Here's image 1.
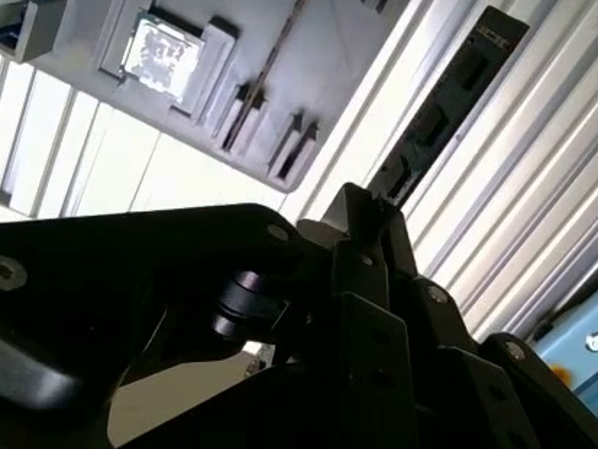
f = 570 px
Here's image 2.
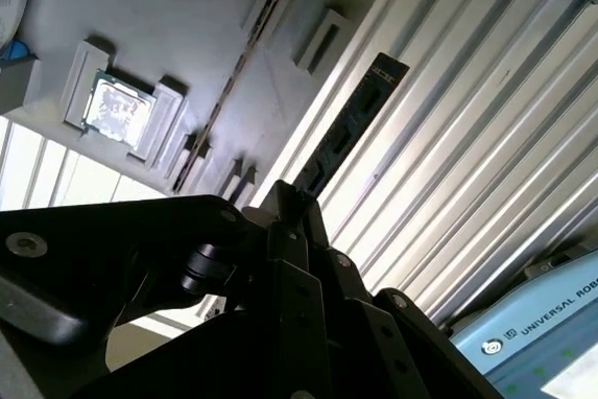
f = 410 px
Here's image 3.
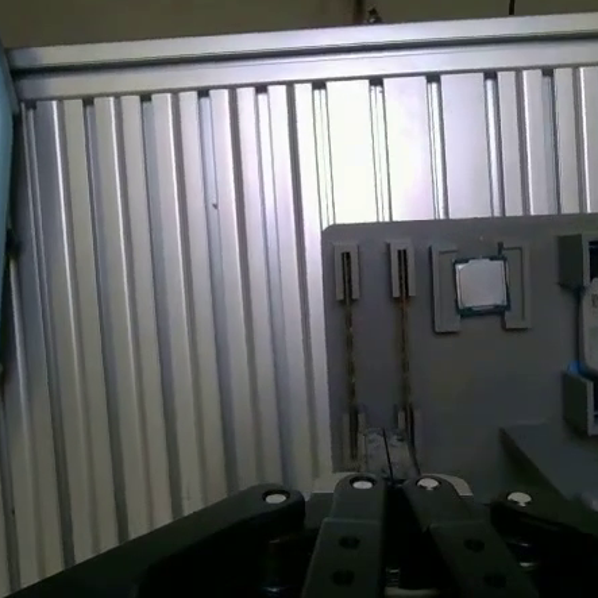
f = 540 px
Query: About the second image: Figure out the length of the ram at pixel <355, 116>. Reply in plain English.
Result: It's about 5.2 cm long.
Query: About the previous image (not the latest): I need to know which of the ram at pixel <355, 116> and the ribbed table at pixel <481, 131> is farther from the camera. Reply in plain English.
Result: The ribbed table lies farther out.
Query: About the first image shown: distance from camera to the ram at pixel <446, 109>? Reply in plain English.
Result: Somewhere near 13.8 cm.
